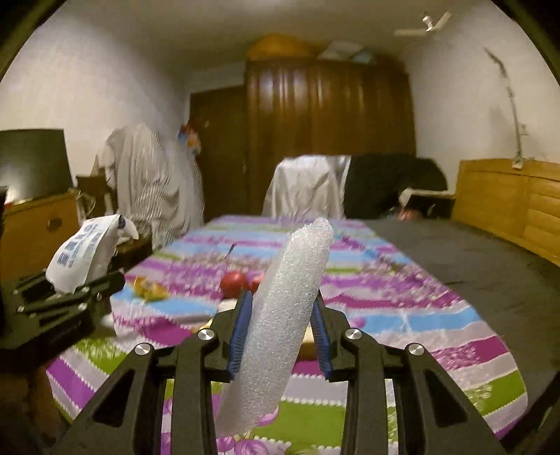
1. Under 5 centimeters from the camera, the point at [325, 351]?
no
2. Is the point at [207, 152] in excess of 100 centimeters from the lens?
yes
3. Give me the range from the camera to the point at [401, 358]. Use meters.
0.062 meters
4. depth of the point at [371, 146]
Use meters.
2.005 meters
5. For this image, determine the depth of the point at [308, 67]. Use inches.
71.3 inches
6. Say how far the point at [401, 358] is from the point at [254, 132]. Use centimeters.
231.9 centimeters
